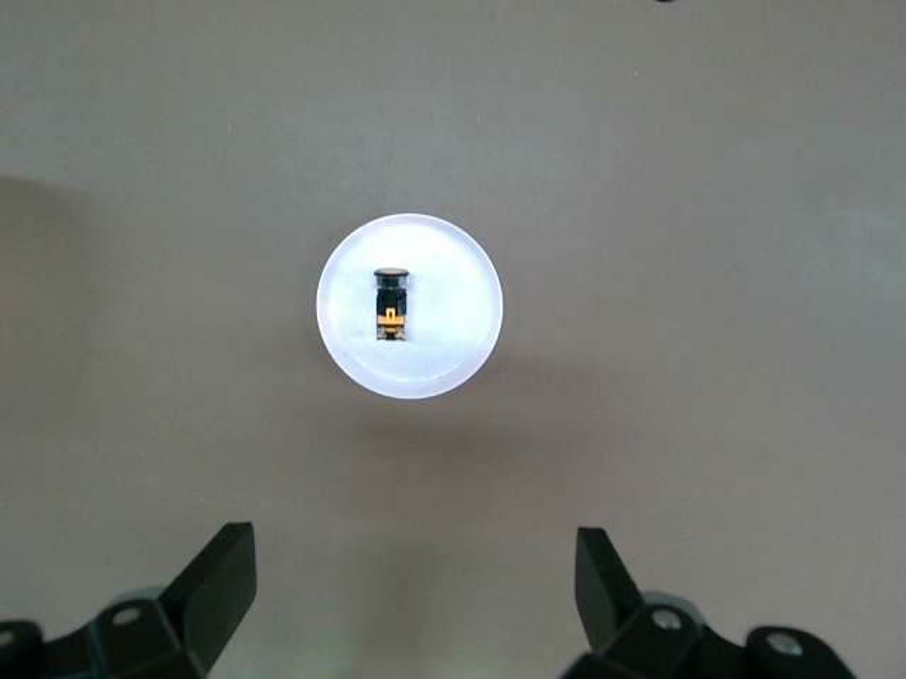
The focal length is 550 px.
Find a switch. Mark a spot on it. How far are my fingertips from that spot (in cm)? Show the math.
Where the fingertips would meet: at (420, 541), depth ≈ 16.4 cm
Switch: at (390, 303), depth ≈ 52.3 cm
Ahead = object depth − fingertip depth = 52.3 − 16.4 = 35.9 cm
Right of the fingertips ≈ -5.3 cm
Down from the fingertips ≈ -9.6 cm
Distance = √(ahead² + right² + down²) = √(35.9² + (-5.3)² + (-9.6)²) = 37.5 cm
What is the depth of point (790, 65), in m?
0.538
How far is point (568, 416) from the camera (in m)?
0.589
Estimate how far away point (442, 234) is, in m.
0.542
